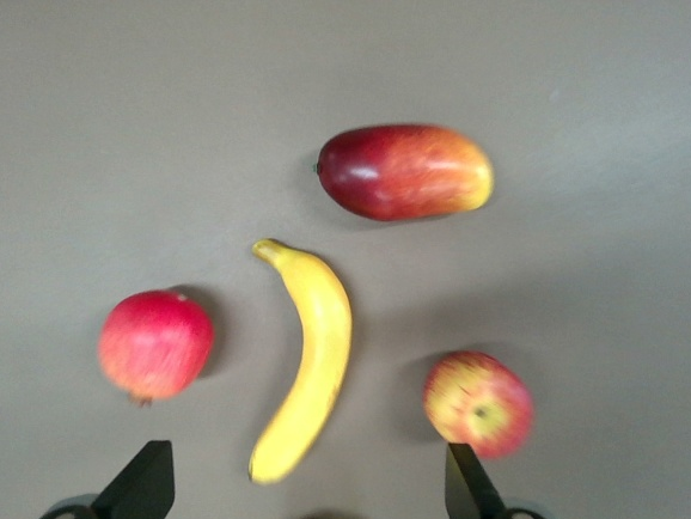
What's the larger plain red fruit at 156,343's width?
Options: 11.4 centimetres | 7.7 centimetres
7.7 centimetres
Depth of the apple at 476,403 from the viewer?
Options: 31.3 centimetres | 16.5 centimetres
31.3 centimetres
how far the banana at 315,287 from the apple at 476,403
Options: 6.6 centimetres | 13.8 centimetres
13.8 centimetres
